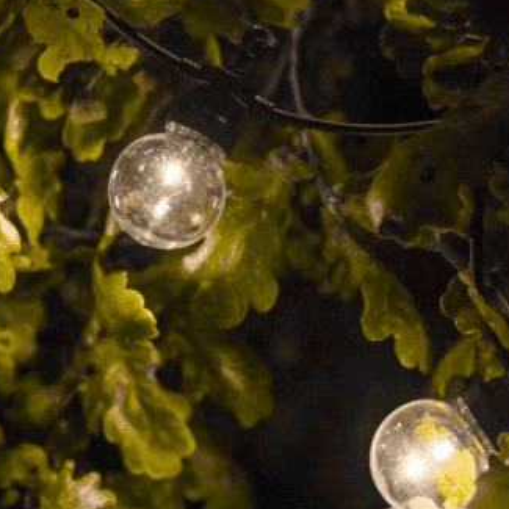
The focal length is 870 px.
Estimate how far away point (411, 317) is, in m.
0.377
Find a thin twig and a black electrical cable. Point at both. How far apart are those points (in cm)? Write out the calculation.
Thin twig: pixel (301, 108), depth ≈ 43.1 cm
Black electrical cable: pixel (246, 90), depth ≈ 34.1 cm
Gap across the image ≈ 3.0 cm
Depth gap = 43.1 - 34.1 = 9.0 cm
Straight-line distance = √(gap across the image² + depth gap²) = √(3.0² + 9.0²) = 9.5 cm
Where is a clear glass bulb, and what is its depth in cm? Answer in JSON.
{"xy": [428, 459], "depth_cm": 38.8}
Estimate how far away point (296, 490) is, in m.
0.532
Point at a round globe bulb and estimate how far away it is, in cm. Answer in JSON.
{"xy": [168, 187], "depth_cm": 38.0}
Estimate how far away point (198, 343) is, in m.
0.417
